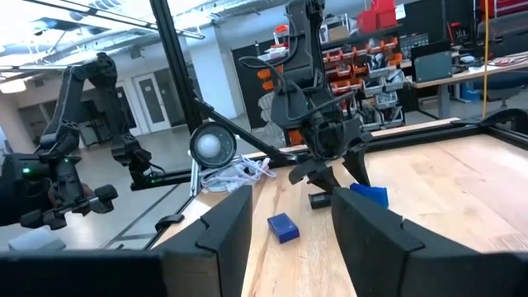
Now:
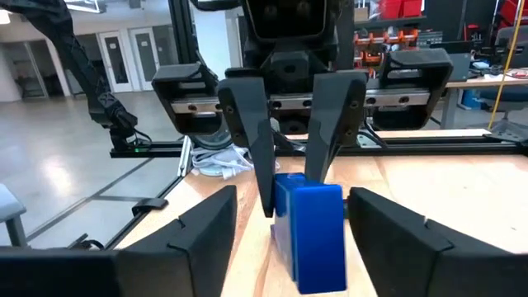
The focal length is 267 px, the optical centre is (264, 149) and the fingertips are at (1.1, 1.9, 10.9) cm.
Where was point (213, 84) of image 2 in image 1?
[210, 115]
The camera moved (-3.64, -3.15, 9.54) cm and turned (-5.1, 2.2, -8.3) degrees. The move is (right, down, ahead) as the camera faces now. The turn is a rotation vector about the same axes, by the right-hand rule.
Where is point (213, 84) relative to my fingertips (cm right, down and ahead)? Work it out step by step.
Same point in image 1: (210, 115)
Lens distortion: small
Corrected for the turn = (210, 115) rotated by (5.1, -2.2, 8.3) degrees = (206, 82)
Parallax in x = 206 − 213 = -7 px, too small to triangulate
Depth by eye ≈ 18.6 cm
Right of the camera = (x − centre x) × depth ÷ focal length = (213 − 264) × 18.6 ÷ 267 = -3.6 cm
Down from the camera = (y − centre y) × depth ÷ focal length = (84 − 149) × 18.6 ÷ 267 = -4.5 cm
Offset = (right, down, depth) − fingertips = (-3.6, -4.5, 18.6) − (1.1, 1.9, 10.9) = (-4.7, -6.4, 7.7) cm
Between the fingers? no
